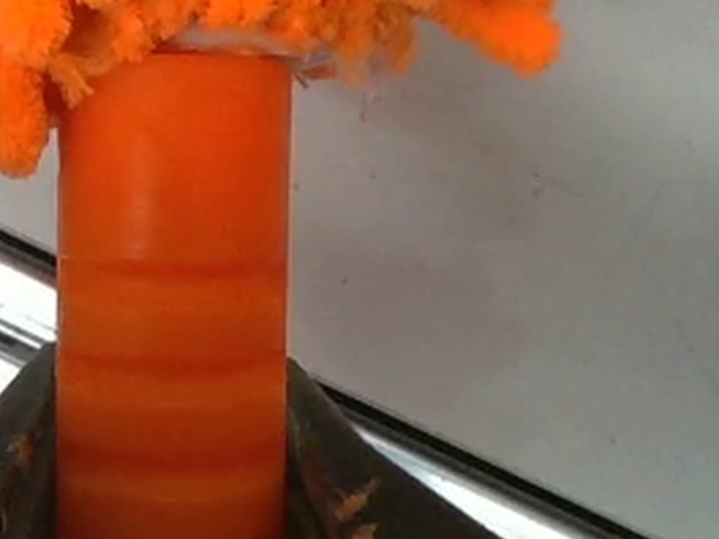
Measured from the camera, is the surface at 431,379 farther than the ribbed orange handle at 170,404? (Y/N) Y
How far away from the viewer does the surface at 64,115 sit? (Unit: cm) 11.2 cm
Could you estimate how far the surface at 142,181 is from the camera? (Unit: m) 0.108 m
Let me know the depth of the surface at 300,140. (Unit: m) 0.226 m
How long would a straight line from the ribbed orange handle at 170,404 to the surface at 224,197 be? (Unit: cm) 2.2 cm
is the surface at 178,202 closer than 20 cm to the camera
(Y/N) Y
